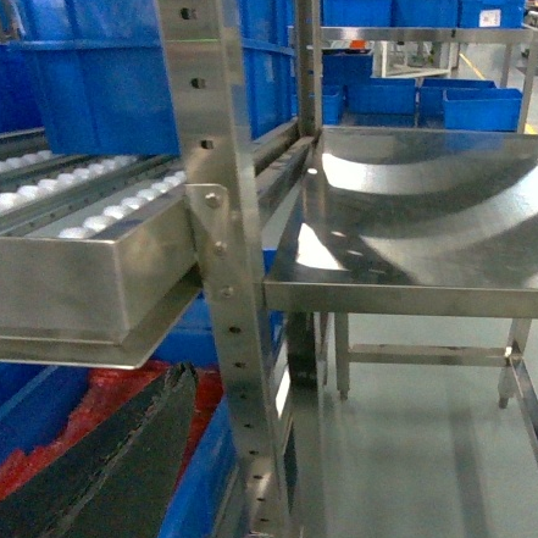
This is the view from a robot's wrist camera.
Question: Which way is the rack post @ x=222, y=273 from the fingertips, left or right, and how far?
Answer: left by 131 mm

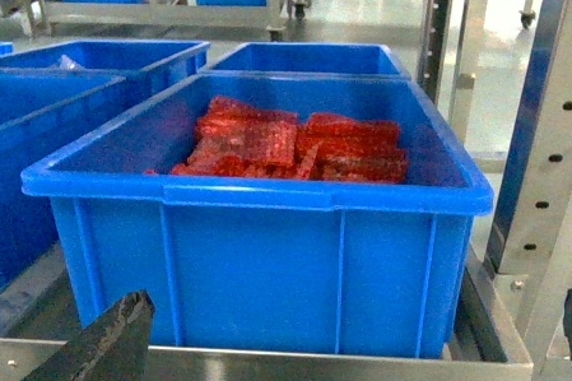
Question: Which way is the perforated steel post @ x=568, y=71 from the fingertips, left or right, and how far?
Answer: right by 203 mm

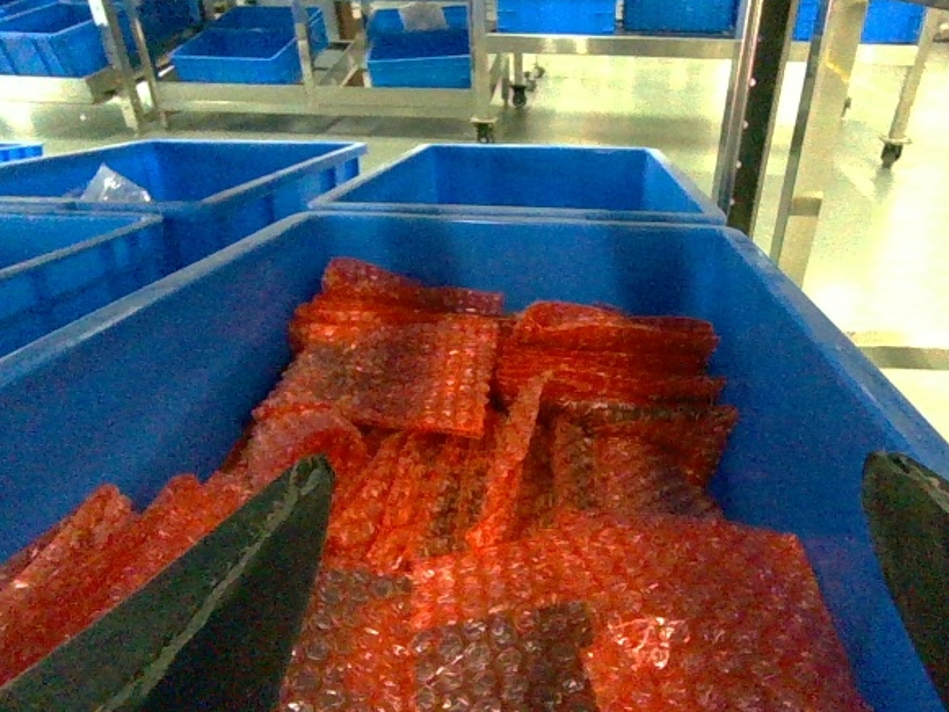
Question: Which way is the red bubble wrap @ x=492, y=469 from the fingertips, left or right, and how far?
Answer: left by 32 mm

